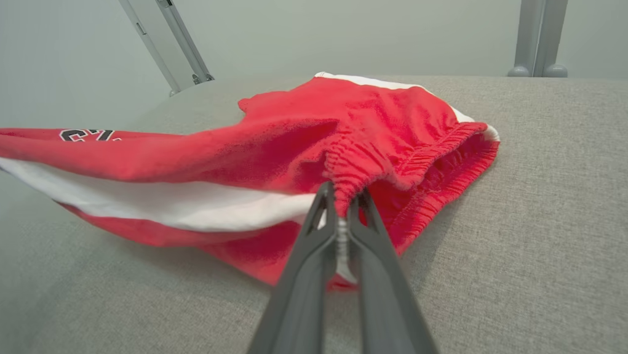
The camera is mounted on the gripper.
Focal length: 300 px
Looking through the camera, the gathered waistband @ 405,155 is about 19.0 cm away.
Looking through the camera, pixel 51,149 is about 18.5 cm away.
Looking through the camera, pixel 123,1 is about 86.3 cm away.
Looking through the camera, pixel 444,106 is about 23.8 cm away.
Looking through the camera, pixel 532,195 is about 19.4 cm away.
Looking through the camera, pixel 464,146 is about 21.9 cm away.
